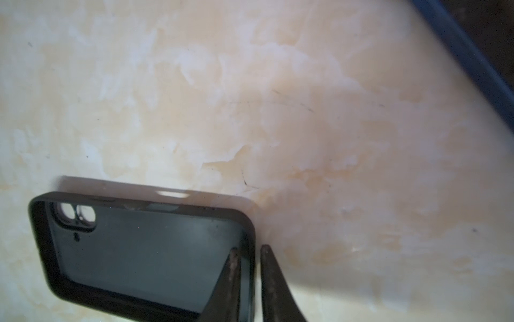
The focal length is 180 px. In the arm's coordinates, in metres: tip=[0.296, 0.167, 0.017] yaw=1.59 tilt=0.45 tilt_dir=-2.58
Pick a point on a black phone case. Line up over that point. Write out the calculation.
Black phone case: pixel (144, 251)
Where the gripper would land: (247, 255)
Error right in the image ≈ -0.066 m
Error up in the image ≈ -0.008 m, after correcting for the viewing angle (in raw pixels, the point is above the landing spot)
Image right, in the arm's axes = (cos(yaw), sin(yaw)) = (cos(1.59), sin(1.59)) = (-0.019, 1.000)
Image up, in the arm's axes = (-sin(yaw), cos(yaw)) = (-1.000, -0.019)
Move = error right · image right + error up · image up = -0.066 · (-0.019, 1.000) + (-0.008) · (-1.000, -0.019) = (0.009, -0.066) m
Target = tip + move = (0.296, 0.167) + (0.009, -0.066) = (0.305, 0.101) m
Distance to move = √(0.009² + (-0.066)²) = 0.067 m
Lined up to begin with (within 0.02 m)? 0.067 ≥ 0.02, so no
